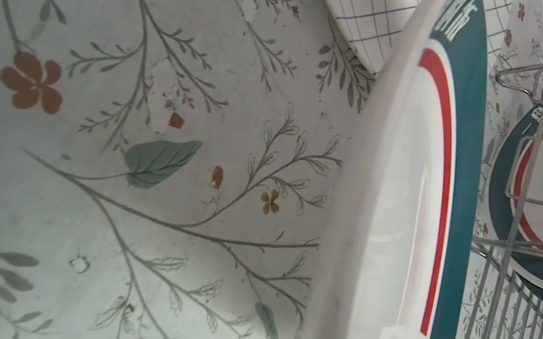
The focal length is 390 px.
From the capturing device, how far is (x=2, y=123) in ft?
0.43

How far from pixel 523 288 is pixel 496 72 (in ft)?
0.75

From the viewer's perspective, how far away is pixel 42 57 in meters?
0.14

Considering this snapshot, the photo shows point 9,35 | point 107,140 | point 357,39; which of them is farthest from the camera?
point 357,39

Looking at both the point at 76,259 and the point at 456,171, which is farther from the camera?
the point at 456,171

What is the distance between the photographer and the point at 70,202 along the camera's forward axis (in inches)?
5.69

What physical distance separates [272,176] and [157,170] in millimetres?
58

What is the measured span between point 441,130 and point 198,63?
4.25 inches

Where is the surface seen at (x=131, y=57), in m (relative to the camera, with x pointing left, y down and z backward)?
(0.053, -0.041, -0.151)

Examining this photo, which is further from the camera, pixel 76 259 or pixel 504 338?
pixel 504 338

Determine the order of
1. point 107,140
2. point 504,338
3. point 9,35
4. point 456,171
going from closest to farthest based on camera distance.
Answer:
point 9,35, point 107,140, point 456,171, point 504,338

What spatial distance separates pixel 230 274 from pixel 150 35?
10.4 centimetres

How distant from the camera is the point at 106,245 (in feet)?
0.50

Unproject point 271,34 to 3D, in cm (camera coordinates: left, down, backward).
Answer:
(0.0, -6.3, -18.7)

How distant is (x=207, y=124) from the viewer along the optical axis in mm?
172

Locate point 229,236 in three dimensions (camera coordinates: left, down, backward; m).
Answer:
(0.019, 0.028, -0.183)

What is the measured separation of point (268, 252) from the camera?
198mm

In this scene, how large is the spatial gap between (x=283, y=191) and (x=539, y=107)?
270mm

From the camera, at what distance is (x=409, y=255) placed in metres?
0.16

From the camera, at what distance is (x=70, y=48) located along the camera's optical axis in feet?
0.46

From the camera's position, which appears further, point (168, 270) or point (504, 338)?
point (504, 338)

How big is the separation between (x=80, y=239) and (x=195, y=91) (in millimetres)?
69

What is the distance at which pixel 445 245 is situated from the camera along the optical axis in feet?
0.62
